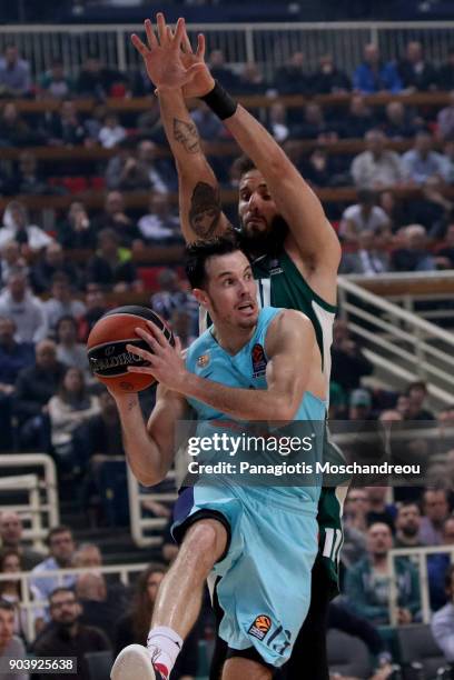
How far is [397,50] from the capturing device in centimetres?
2181

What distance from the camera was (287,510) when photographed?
560 centimetres

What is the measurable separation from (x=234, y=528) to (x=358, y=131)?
14.4 m

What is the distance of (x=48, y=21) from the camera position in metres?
22.6

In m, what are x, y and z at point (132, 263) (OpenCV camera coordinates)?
(-0.99, -0.80, 15.39)

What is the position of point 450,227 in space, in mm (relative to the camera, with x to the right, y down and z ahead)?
(2538, -1285, 16594)

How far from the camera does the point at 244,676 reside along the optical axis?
542 cm

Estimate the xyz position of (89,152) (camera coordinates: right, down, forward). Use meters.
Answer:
(-1.69, -2.30, 17.91)

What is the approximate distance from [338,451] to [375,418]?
657cm

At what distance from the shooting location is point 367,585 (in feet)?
35.2

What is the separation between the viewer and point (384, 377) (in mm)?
15125

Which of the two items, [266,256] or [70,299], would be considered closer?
[266,256]

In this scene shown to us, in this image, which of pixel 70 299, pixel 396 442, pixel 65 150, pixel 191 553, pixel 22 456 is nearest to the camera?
pixel 191 553

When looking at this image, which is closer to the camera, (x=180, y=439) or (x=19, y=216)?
(x=180, y=439)

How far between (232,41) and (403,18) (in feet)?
12.5

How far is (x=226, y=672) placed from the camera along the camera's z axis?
5465mm

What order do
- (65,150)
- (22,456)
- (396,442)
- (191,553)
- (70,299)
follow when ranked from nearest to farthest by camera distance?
(191,553) < (396,442) < (22,456) < (70,299) < (65,150)

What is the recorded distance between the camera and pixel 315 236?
609cm

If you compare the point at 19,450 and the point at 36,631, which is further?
the point at 19,450

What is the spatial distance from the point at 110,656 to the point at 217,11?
15560 millimetres

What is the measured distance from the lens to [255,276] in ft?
20.2

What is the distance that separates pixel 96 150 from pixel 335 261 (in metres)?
12.1

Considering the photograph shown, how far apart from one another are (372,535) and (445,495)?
0.91 metres
